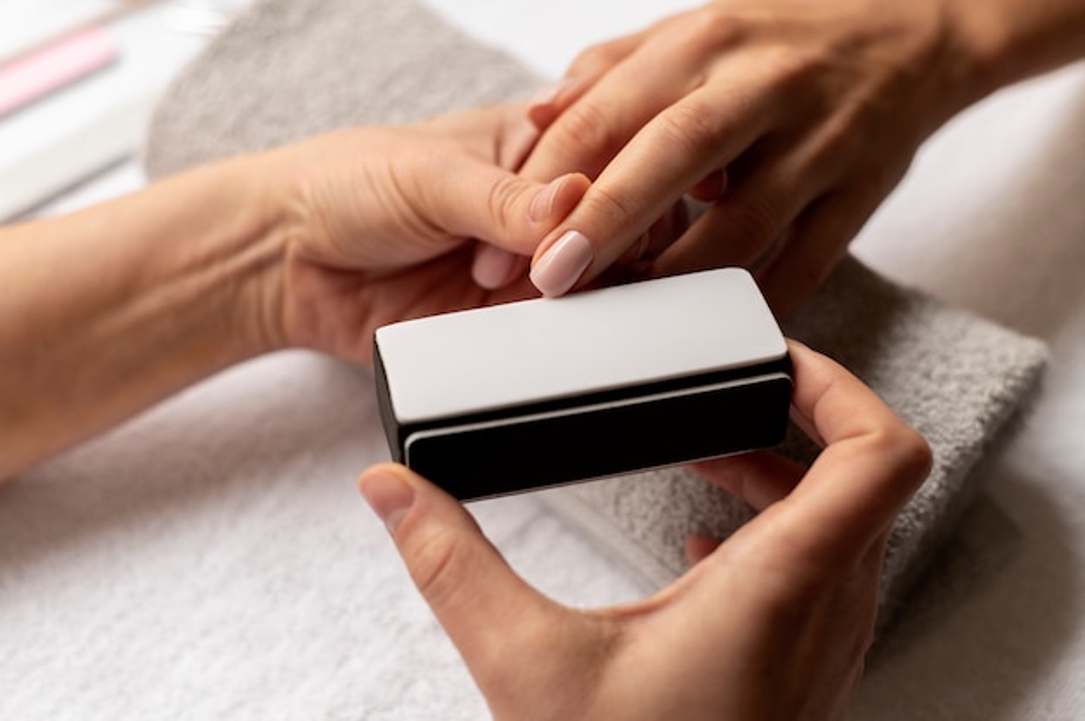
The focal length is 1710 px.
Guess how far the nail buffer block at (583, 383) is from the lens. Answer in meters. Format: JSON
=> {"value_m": 0.376}
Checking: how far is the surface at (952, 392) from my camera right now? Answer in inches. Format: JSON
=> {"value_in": 17.7}
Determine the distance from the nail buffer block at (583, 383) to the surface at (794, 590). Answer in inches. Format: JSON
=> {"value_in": 2.5}
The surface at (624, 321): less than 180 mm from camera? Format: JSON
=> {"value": false}
